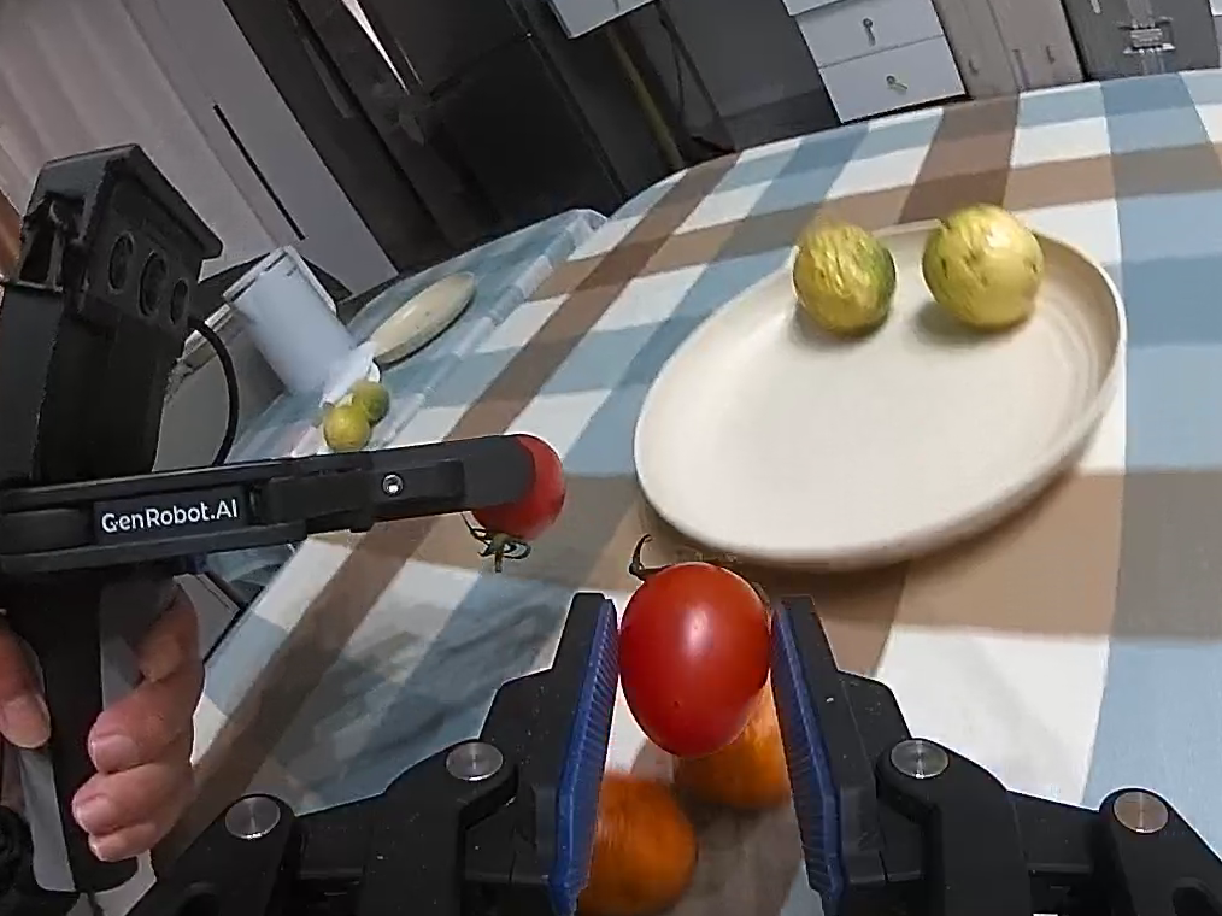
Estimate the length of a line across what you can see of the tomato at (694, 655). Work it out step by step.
Physical span: about 3.4 cm
Opposite edges: (694, 562), (694, 756)
Span in pixels = 756 - 562 = 194 px
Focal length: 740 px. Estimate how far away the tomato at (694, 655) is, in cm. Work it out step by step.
Distance from the camera = focal length * physical span / span in pixels = 740 * 3.4 / 194 = 13.0 cm
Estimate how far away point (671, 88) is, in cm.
221.3
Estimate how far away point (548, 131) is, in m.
2.111
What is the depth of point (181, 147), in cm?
269.7
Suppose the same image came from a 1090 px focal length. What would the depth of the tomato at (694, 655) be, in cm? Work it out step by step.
Distance from the camera = focal length * physical span / span in pixels = 1090 * 3.4 / 194 = 19.1 cm
